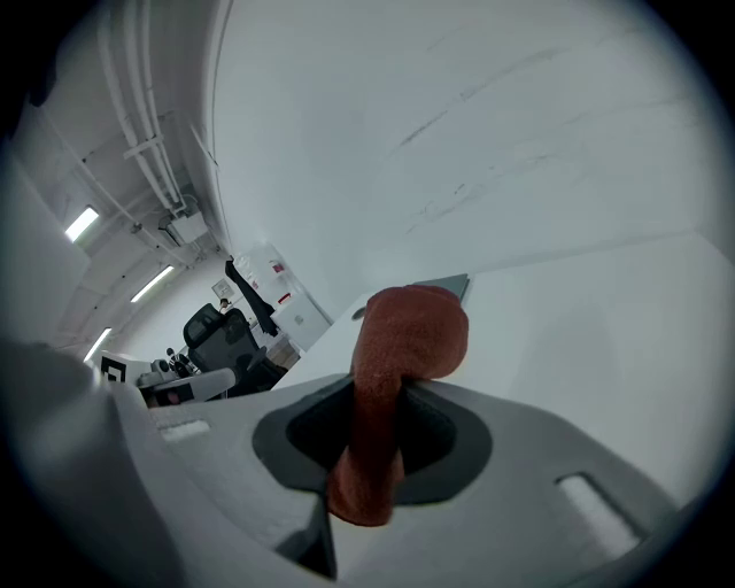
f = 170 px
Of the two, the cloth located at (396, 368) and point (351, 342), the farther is point (351, 342).
